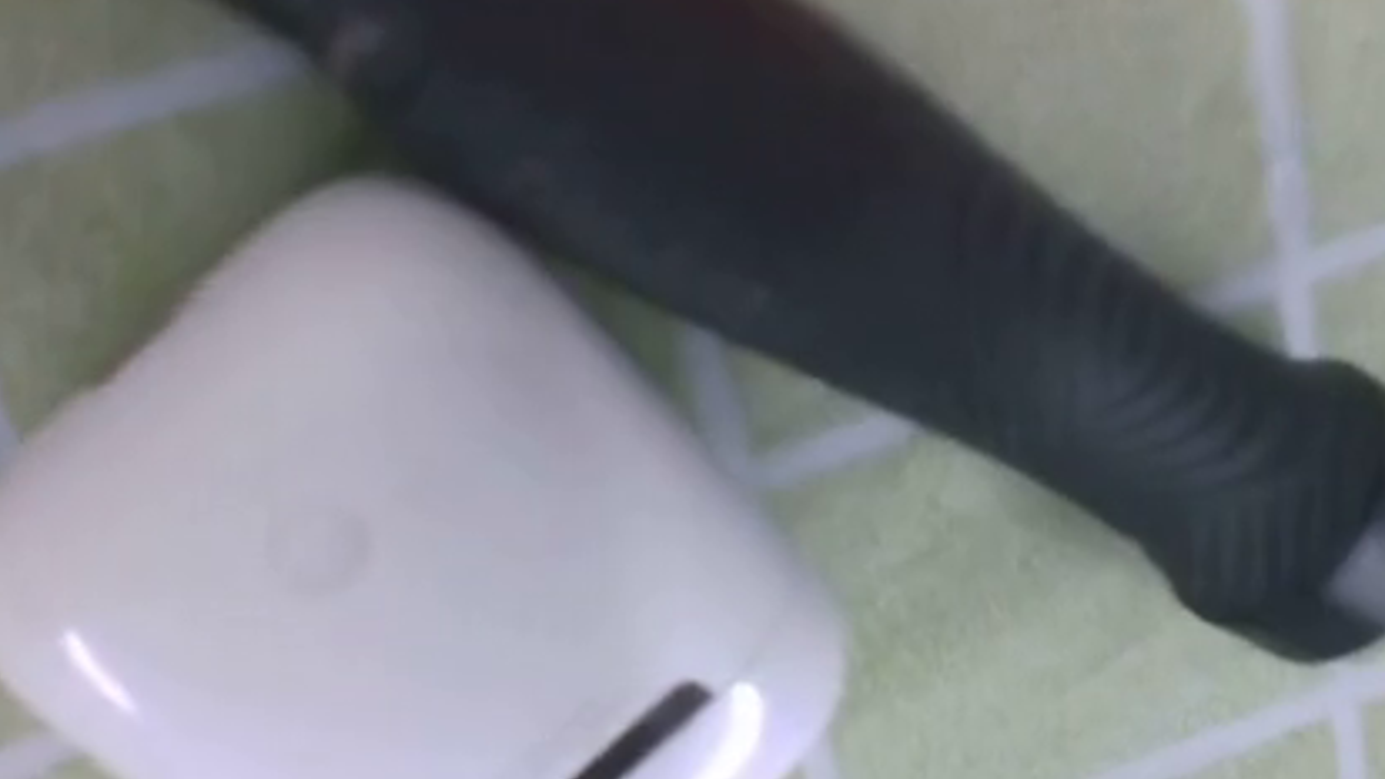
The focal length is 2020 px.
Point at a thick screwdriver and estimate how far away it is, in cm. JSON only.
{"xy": [807, 205], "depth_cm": 13.4}
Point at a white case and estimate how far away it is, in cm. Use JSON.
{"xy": [406, 576], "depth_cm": 13.0}
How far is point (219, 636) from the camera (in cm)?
12.8
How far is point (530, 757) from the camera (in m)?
0.135
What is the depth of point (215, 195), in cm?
13.3
